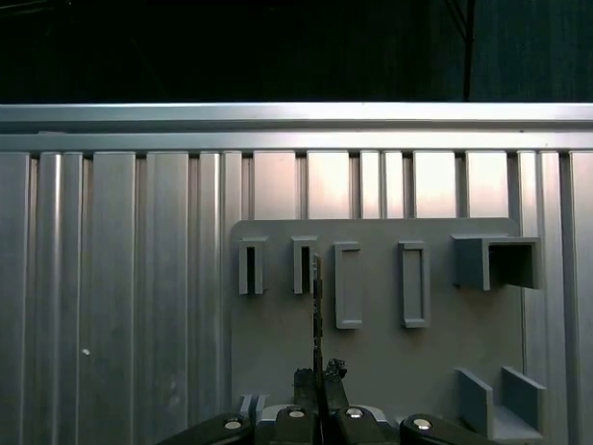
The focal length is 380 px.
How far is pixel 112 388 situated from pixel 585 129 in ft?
1.31

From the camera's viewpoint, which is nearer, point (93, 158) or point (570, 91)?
point (93, 158)

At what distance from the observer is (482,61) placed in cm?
114.1

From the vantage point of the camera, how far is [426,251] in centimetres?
26.3

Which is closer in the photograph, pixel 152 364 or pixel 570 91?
pixel 152 364

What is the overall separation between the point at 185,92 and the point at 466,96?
82.2cm

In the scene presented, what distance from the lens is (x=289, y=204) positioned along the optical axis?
0.28m

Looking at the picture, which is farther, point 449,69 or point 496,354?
point 449,69

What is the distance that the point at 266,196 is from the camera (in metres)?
0.28

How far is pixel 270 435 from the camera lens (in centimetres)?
11.0

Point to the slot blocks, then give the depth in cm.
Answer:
(346, 286), 26.2 cm

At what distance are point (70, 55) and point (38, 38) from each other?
0.343ft

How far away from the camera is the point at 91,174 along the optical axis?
0.28 metres

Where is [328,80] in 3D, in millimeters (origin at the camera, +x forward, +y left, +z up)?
(1118, -93, 417)

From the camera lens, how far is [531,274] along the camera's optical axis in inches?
9.43

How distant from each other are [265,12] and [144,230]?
105.8 cm

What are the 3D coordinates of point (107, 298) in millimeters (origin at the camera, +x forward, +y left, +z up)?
(272, 137, -55)

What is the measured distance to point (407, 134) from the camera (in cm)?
28.4
